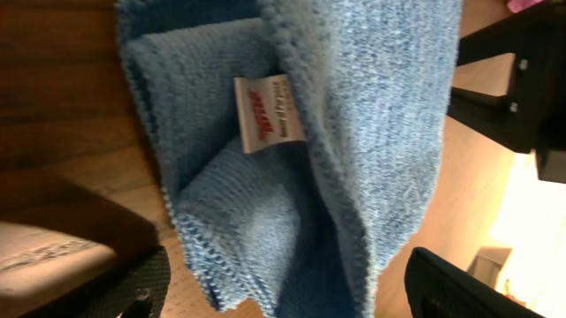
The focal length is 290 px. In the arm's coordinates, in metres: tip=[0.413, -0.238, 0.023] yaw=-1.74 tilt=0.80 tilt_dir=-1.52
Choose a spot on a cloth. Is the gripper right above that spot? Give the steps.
Cloth: at (297, 215)
Going straight down, the gripper lands at: (282, 260)
Offset right in the picture ≈ 0.008 m
Offset up in the picture ≈ 0.014 m
Picture right, in the arm's axes = (cos(yaw), sin(yaw)) = (cos(-1.74), sin(-1.74)) = (-0.168, -0.986)
Picture up, in the arm's axes = (-sin(yaw), cos(yaw)) = (0.986, -0.168)
Move = offset right · picture right + offset up · picture up = 0.008 · (-0.168, -0.986) + 0.014 · (0.986, -0.168) = (0.012, -0.010) m
Goal = tip + move = (0.413, -0.238) + (0.012, -0.010) = (0.425, -0.248) m
Distance to move = √(0.012² + (-0.010)²) = 0.016 m
Lined up (within 0.02 m)? 0.016 < 0.02, so yes
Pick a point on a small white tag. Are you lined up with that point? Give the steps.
Small white tag: at (270, 124)
Going straight down, the gripper lands at: (282, 260)
Offset right in the picture ≈ -0.003 m
Offset up in the picture ≈ 0.045 m
Picture right, in the arm's axes = (cos(yaw), sin(yaw)) = (cos(-1.74), sin(-1.74)) = (-0.168, -0.986)
Picture up, in the arm's axes = (-sin(yaw), cos(yaw)) = (0.986, -0.168)
Move = offset right · picture right + offset up · picture up = -0.003 · (-0.168, -0.986) + 0.045 · (0.986, -0.168) = (0.045, -0.005) m
Goal = tip + move = (0.413, -0.238) + (0.045, -0.005) = (0.458, -0.243) m
Distance to move = √(0.045² + (-0.005)²) = 0.045 m
Lined up (within 0.02 m)? 0.045 ≥ 0.02, so no
